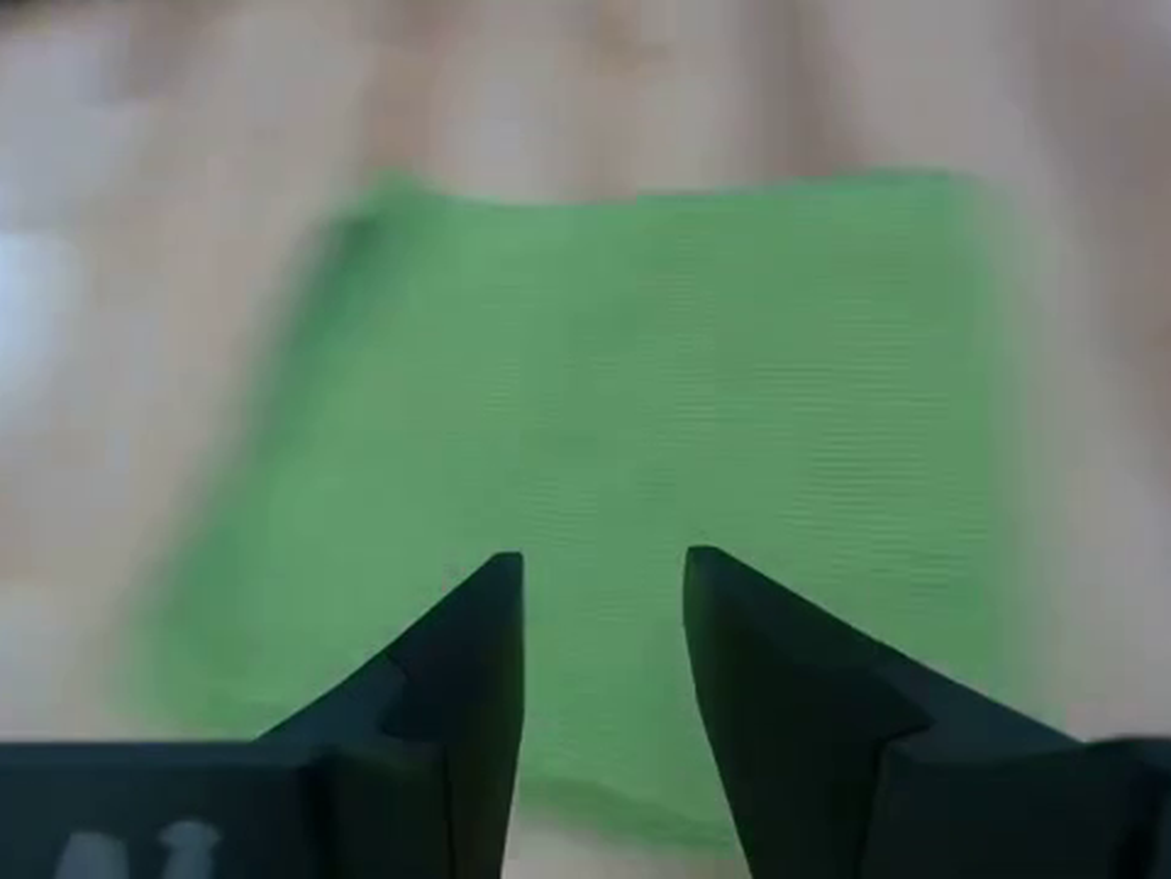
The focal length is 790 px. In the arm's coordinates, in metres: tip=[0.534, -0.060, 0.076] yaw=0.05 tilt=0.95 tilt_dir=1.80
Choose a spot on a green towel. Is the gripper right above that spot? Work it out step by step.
Green towel: at (598, 387)
Going straight down, the gripper lands at: (662, 726)
Error right in the picture ~ -0.008 m
Error up in the picture ~ 0.091 m
Picture right, in the arm's axes = (cos(yaw), sin(yaw)) = (cos(0.05), sin(0.05)) = (0.999, 0.050)
Picture up, in the arm's axes = (-sin(yaw), cos(yaw)) = (-0.050, 0.999)
Move = error right * picture right + error up * picture up = -0.008 * (0.999, 0.050) + 0.091 * (-0.050, 0.999) = (-0.013, 0.091) m
Goal = tip + move = (0.534, -0.060) + (-0.013, 0.091) = (0.521, 0.031) m
Distance to move = sqrt((-0.013)**2 + 0.091**2) = 0.092 m
Lined up (within 0.02 m)? 0.092 >= 0.02, so no
